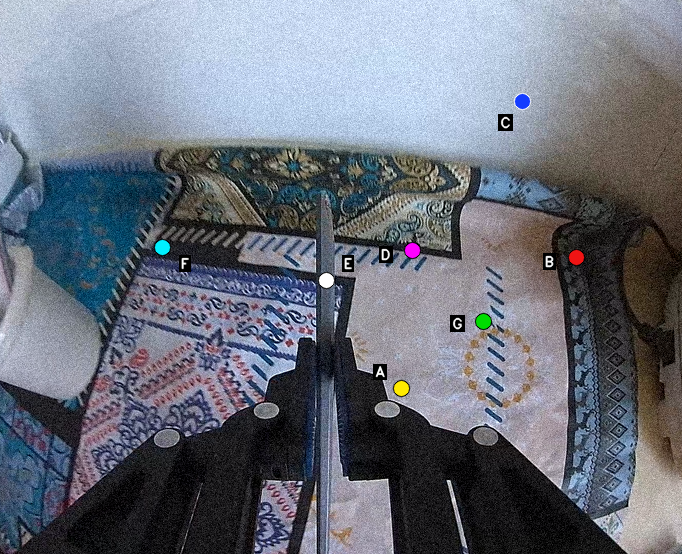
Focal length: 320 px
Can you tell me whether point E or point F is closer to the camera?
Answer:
point E
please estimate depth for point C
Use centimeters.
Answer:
18.3 cm
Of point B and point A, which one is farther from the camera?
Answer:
point B
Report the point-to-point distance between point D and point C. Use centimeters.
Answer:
16.5 cm
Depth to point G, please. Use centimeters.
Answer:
24.8 cm
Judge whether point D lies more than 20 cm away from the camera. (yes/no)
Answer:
yes
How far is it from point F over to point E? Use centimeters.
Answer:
24.1 cm
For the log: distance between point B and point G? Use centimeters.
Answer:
14.9 cm
